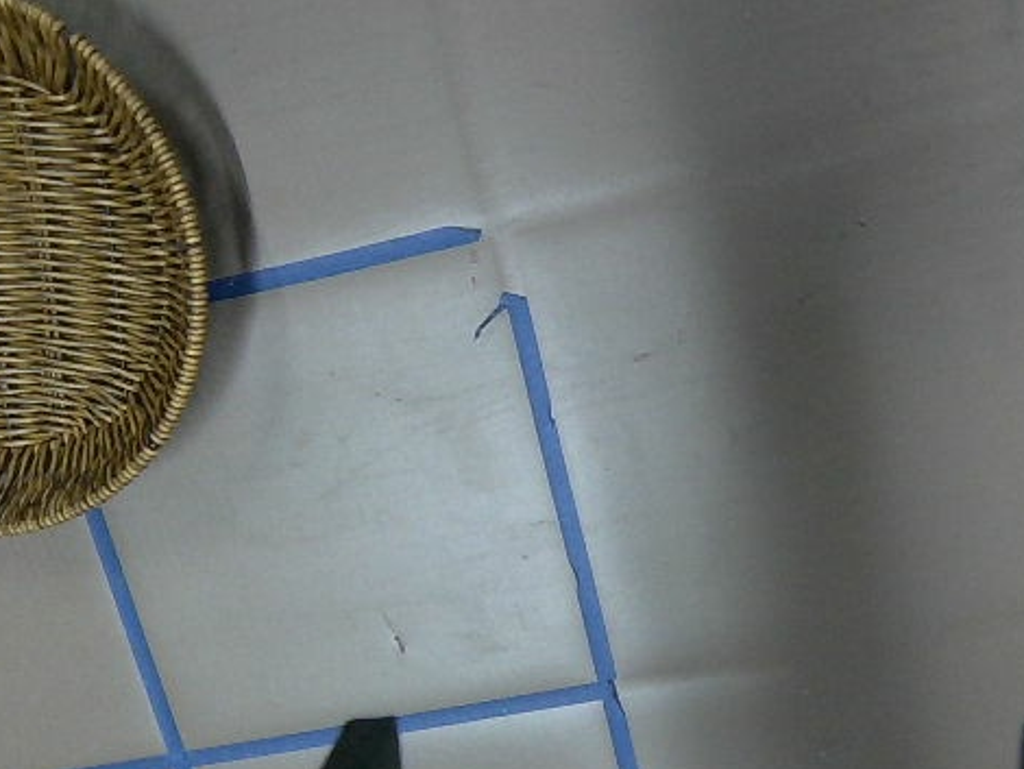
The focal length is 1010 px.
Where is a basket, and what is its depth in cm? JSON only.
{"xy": [55, 264], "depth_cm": 47.6}
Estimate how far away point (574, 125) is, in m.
0.448
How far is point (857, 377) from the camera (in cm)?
46.5
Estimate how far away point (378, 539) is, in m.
0.502
